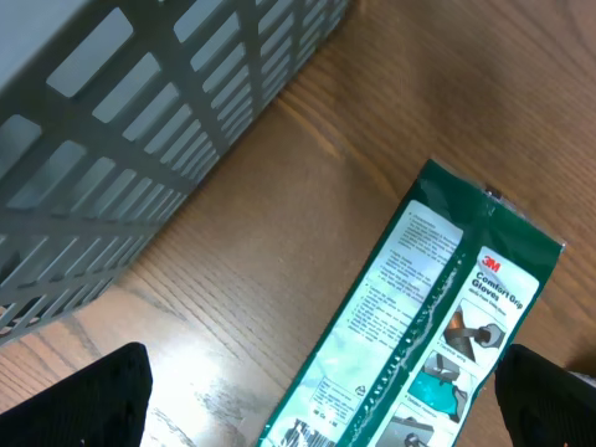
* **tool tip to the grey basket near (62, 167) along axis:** 5.0 centimetres.
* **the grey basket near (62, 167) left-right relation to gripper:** Left.
